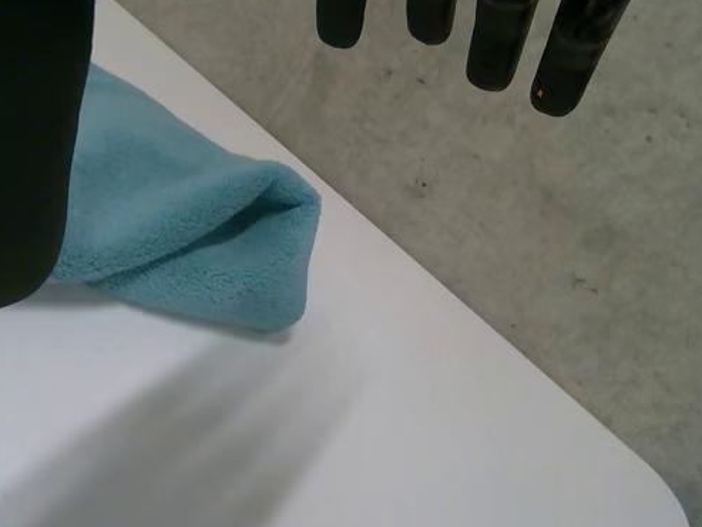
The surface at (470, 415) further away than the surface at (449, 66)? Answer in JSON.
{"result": false}

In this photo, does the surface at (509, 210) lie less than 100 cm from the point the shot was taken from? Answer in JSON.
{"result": true}

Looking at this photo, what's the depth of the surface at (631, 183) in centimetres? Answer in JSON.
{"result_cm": 58.8}

